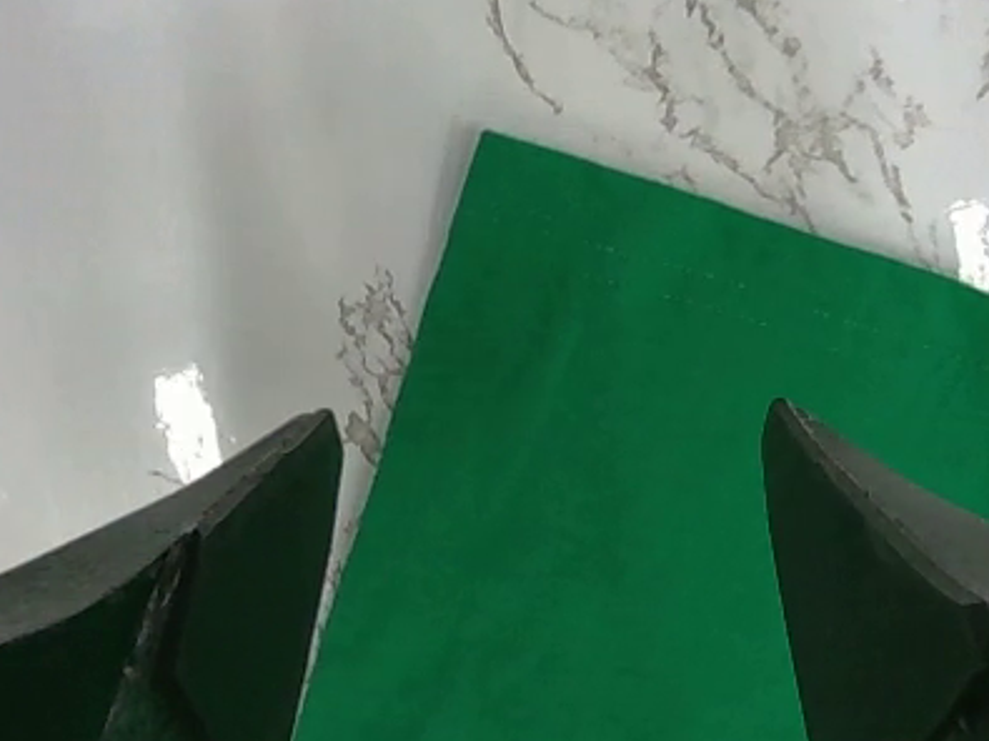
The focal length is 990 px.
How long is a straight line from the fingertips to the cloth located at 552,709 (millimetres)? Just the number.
81
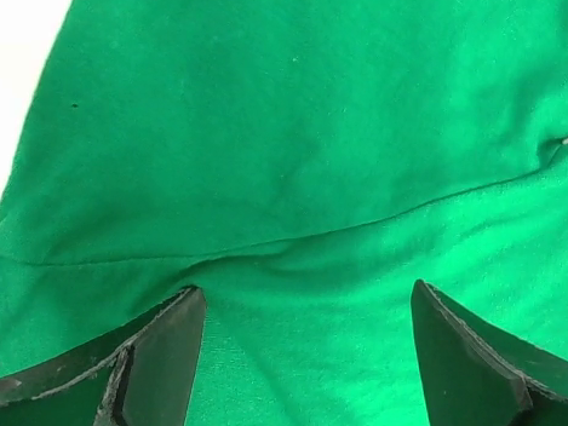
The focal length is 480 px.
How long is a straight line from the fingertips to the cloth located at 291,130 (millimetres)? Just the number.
52
